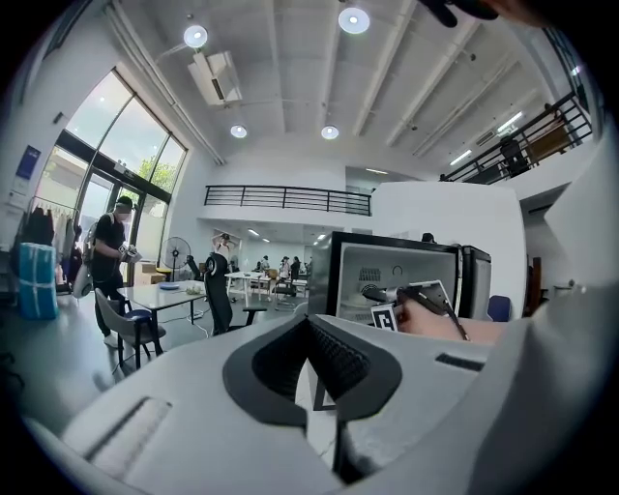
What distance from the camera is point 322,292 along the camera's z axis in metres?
0.328

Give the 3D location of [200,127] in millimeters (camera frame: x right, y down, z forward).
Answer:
(-3187, -3505, 3009)

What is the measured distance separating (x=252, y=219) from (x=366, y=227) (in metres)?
3.652

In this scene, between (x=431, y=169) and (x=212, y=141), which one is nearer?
(x=212, y=141)

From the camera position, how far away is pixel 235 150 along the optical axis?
14.708ft

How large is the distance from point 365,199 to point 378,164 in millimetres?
1474

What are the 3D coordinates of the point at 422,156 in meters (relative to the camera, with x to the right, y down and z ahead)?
(4.704, -3.693, 4.573)

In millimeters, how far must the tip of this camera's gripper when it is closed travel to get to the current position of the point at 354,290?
431

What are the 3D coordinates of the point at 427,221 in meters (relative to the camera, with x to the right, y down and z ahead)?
(2.195, -0.428, 2.228)

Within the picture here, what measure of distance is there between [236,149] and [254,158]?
89.0cm

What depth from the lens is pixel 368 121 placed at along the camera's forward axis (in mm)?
3891

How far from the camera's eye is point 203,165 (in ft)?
12.943

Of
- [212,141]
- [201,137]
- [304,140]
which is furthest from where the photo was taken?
[304,140]

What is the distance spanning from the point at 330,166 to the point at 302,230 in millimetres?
2438

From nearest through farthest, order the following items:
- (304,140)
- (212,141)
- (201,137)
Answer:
1. (201,137)
2. (212,141)
3. (304,140)

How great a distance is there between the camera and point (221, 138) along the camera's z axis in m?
4.117

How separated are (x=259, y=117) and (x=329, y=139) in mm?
2549

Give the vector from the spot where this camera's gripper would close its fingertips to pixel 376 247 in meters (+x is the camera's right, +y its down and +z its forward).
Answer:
(0.146, -0.049, 0.202)

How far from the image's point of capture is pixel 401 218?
2.981 metres

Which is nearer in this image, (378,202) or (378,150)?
(378,202)

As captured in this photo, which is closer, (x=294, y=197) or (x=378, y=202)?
(x=378, y=202)

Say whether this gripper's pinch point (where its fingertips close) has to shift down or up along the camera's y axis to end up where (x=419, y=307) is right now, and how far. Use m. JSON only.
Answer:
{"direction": "down", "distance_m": 0.053}

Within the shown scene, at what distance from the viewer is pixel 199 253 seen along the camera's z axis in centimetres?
435.1

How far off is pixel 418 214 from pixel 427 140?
160.30 inches

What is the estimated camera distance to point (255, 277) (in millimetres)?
3064

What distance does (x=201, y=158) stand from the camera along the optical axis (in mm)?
3758

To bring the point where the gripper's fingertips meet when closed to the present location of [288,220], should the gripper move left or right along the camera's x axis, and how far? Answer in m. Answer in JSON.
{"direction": "left", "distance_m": 0.624}
